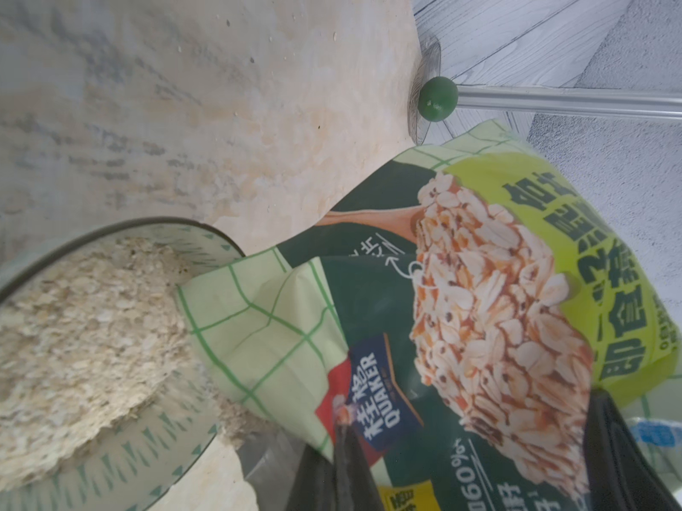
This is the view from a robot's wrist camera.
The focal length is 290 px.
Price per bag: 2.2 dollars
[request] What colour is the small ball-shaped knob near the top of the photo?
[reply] Dark green
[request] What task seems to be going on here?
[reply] Pouring oats into a bowl
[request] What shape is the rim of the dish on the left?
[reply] The visible part of the rim is curved, like part of a circle.
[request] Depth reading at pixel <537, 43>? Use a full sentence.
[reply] The camera is separated from pixel <537, 43> by 18.4 inches.
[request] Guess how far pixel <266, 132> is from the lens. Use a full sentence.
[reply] By my estimate, pixel <266, 132> is 8.2 inches from the camera.
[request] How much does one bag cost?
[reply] One bag costs 2.2 dollars.
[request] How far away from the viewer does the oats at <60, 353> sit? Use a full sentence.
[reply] The range from the camera to the oats at <60, 353> is 3.3 inches.
